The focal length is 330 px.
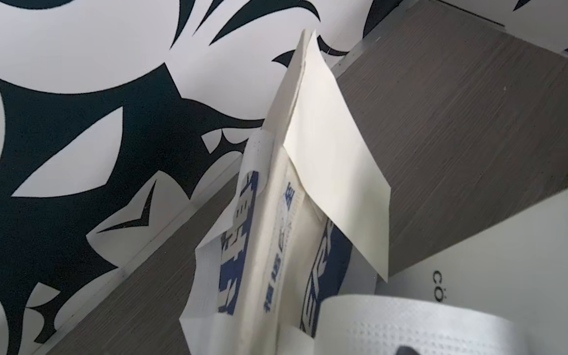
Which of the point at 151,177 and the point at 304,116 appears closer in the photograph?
the point at 304,116

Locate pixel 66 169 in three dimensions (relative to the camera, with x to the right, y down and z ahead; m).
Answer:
(-0.201, -0.007, 0.283)

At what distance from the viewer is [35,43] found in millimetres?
215

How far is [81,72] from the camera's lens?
250mm

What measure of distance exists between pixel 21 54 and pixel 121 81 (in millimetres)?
79

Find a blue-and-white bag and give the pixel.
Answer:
(254, 304)

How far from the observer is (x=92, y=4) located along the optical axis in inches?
9.12

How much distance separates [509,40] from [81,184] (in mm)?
597

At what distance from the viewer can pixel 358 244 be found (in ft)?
0.65

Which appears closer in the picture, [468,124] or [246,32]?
[246,32]

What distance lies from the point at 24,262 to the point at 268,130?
30.5 centimetres

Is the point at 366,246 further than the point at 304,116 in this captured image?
Yes

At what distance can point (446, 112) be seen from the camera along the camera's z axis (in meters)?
0.47

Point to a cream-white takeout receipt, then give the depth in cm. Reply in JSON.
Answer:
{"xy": [337, 161], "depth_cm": 18.4}

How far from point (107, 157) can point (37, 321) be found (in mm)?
205

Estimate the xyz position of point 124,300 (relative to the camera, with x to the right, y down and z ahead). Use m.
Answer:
(-0.191, 0.138, 0.374)

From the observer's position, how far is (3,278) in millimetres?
288

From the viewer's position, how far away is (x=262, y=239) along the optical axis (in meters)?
0.12

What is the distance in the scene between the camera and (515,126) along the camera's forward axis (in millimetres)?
455
